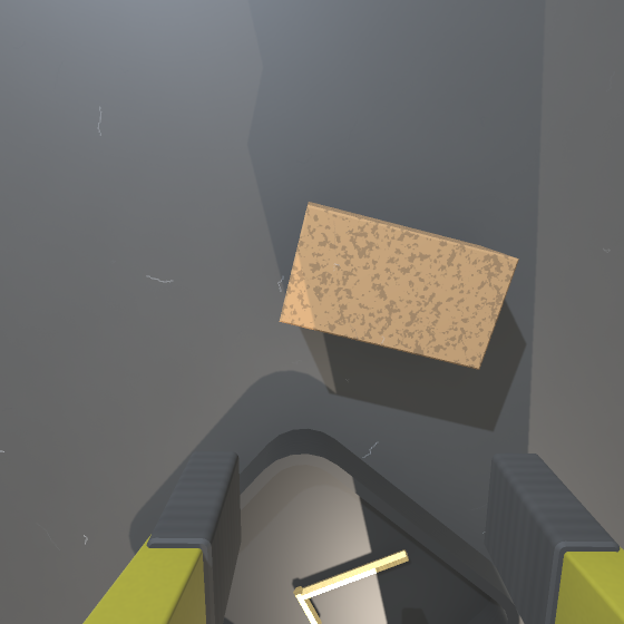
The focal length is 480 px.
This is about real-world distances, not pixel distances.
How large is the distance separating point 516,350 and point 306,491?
5.21 inches

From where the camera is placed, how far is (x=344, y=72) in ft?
0.691

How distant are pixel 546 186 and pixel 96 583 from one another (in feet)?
1.056

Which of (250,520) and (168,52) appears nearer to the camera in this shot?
(168,52)

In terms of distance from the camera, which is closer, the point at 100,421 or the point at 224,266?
the point at 224,266

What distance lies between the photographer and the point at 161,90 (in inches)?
8.37

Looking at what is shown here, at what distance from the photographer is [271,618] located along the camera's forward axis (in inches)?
11.04

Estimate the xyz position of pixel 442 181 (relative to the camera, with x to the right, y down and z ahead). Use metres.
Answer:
(0.060, -0.060, 0.222)

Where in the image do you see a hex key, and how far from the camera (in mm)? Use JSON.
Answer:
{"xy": [344, 579], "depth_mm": 267}

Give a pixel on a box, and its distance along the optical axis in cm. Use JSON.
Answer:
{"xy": [396, 286], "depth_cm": 18.7}

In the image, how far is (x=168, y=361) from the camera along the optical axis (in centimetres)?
24.4

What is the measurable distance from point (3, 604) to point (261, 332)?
0.228 meters

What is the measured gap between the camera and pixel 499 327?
23.9 cm

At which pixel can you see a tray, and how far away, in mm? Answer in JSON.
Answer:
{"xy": [348, 535], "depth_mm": 266}

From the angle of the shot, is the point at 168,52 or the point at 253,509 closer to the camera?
the point at 168,52

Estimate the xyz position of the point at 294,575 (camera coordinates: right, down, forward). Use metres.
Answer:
(-0.010, 0.149, 0.273)

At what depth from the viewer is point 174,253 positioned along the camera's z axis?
0.230 metres

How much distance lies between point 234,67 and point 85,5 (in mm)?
67

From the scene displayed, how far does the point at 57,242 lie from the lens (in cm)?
22.9

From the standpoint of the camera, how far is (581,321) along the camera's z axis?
0.783 feet
